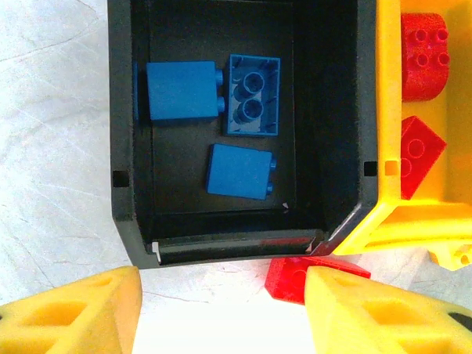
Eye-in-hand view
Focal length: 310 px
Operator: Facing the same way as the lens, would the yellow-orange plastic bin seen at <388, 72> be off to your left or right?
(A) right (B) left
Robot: (A)
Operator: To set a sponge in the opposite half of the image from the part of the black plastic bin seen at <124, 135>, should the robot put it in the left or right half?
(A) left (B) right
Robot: (B)
